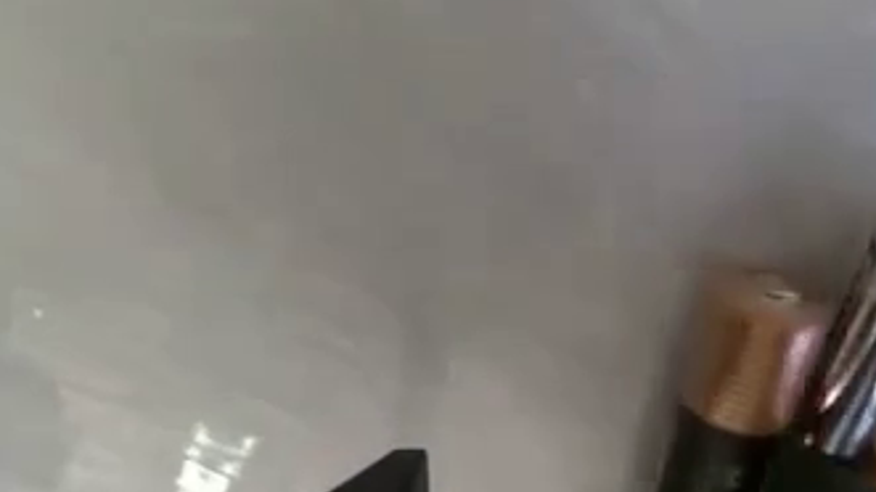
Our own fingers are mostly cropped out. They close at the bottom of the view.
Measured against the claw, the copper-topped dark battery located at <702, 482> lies right.
